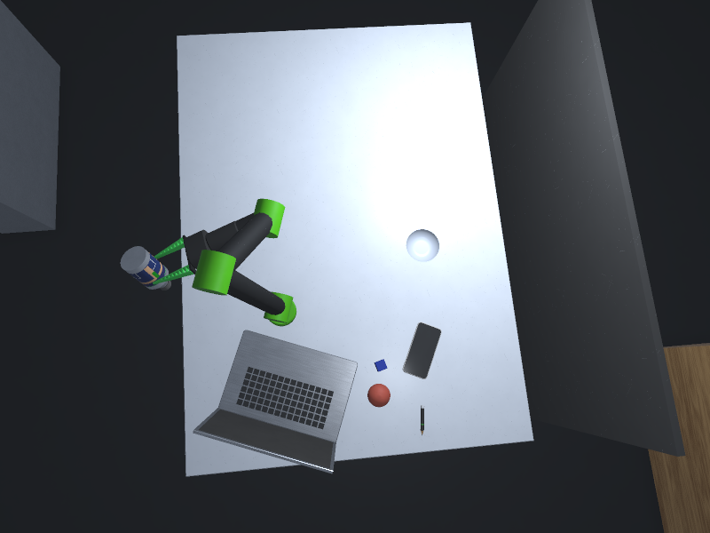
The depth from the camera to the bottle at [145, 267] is 3.7 feet.
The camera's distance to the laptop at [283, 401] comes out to 4.7 feet.
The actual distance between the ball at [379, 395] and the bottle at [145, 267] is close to 2.4 feet.
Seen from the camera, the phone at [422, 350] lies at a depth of 4.9 feet.
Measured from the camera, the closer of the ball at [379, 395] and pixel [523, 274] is the ball at [379, 395].
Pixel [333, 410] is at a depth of 4.8 feet.
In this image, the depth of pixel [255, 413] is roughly 4.7 feet.
